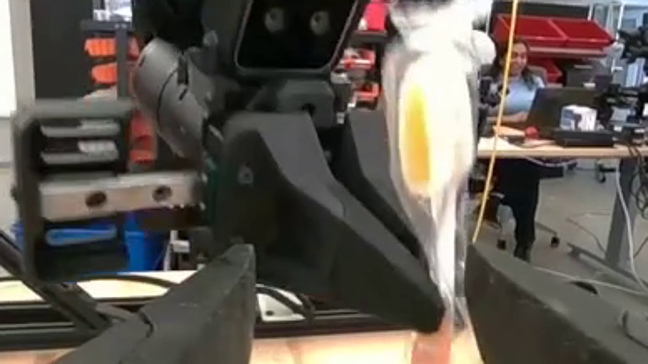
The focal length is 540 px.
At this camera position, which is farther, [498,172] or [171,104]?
[498,172]

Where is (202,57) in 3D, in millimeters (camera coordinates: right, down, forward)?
(-47, -48, 205)

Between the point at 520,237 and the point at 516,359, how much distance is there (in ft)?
10.44

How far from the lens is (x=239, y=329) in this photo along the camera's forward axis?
0.290 ft

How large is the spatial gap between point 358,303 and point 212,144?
0.07 m

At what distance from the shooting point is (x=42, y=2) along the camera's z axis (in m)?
3.85

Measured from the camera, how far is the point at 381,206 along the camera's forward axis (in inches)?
6.80

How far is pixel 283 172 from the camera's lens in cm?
16.5

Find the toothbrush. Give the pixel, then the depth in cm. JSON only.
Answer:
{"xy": [430, 121], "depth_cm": 12.3}

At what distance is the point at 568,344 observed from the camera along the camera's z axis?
0.07 m

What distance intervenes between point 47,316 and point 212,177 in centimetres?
50.0

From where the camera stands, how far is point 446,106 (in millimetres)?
123

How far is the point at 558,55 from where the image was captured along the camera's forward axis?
164.22 inches

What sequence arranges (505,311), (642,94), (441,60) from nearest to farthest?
1. (505,311)
2. (441,60)
3. (642,94)

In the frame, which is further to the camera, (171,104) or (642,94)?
(642,94)

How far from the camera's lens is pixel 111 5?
250.7cm

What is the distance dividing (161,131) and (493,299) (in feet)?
0.59

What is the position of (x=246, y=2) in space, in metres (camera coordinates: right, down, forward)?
(-0.026, -0.061, 0.180)
